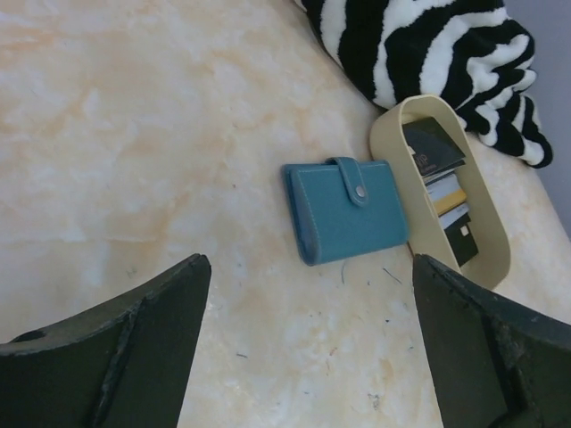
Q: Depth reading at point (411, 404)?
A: around 12.0 in
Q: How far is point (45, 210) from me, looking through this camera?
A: around 8.1 in
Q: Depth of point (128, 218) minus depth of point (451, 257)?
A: around -3.4 in
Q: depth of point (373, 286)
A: around 12.4 in
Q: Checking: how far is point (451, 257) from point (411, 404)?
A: around 4.9 in
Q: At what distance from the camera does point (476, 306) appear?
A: around 3.5 in
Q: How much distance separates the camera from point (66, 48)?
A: around 9.2 in
